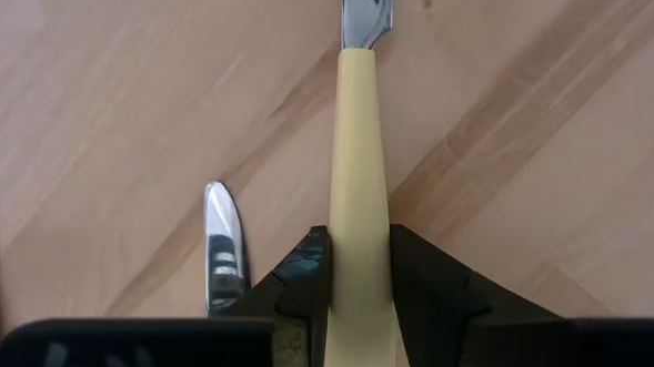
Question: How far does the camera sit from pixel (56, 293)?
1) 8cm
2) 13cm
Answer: 2)

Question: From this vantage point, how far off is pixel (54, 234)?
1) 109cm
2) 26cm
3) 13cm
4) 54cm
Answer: 3)

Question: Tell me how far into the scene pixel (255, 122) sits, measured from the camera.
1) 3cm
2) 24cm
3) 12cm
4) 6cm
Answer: 3)

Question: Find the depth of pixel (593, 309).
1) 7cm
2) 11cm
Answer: 2)

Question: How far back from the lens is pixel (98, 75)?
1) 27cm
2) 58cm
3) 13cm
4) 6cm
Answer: 3)

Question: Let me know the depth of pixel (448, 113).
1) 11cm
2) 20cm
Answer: 1)

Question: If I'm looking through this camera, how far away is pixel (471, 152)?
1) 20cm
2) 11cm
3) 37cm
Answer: 2)

